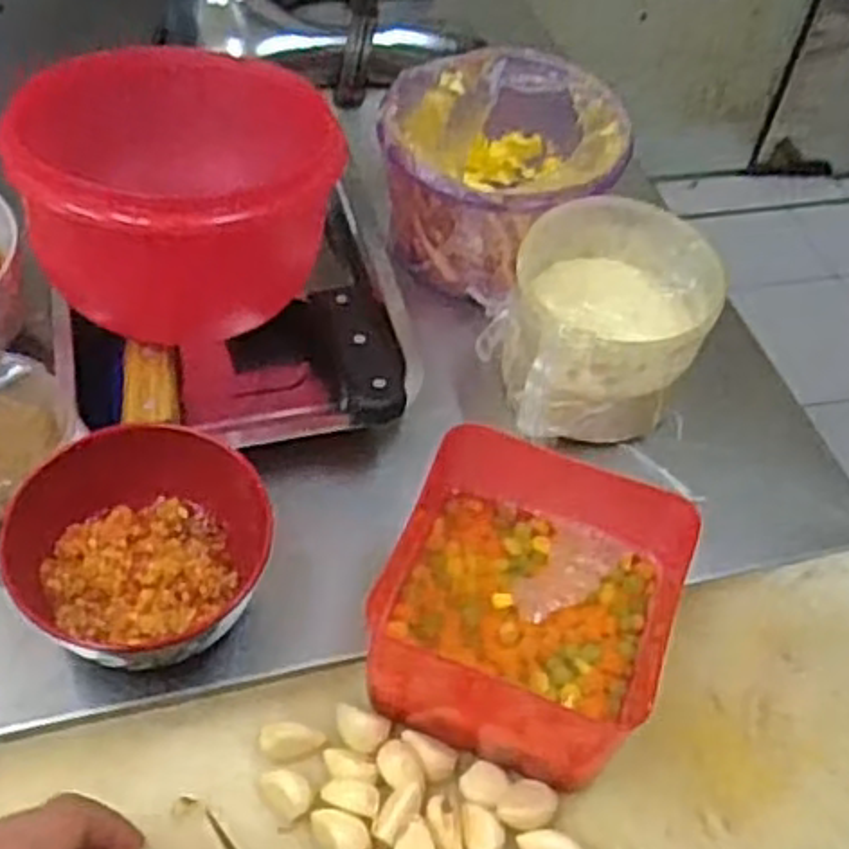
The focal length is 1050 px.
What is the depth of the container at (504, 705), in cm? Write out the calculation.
Endpoints: (579, 461), (475, 753)
Physical span ≈ 14.8 cm
Span in the image = √((579 - 475)² + (753 - 461)²) = 310 px
Distance = focal length · physical span / span in the image = 1050 · 14.8 / 310 = 50.1 cm
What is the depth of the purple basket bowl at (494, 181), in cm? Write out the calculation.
Endpoints: (488, 46), (488, 307)
Physical span ≈ 17.1 cm
Span in the image = 307 - 46 = 261 px
Distance = focal length · physical span / span in the image = 1050 · 17.1 / 261 = 68.8 cm
